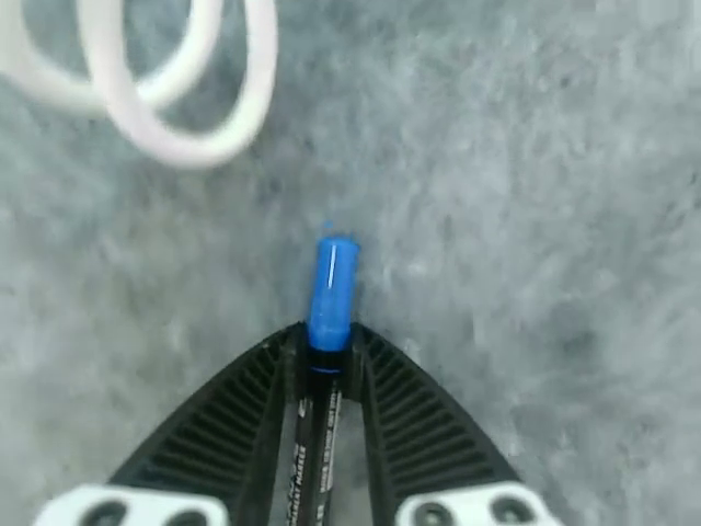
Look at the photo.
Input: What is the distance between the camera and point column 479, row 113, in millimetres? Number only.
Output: 118
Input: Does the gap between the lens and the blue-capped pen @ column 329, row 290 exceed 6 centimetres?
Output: Yes
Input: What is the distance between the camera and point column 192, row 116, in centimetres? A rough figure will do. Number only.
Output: 12
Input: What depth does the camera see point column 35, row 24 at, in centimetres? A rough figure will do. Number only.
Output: 11
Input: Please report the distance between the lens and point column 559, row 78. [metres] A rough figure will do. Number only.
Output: 0.12
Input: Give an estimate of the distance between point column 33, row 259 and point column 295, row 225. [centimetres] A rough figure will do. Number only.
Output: 6
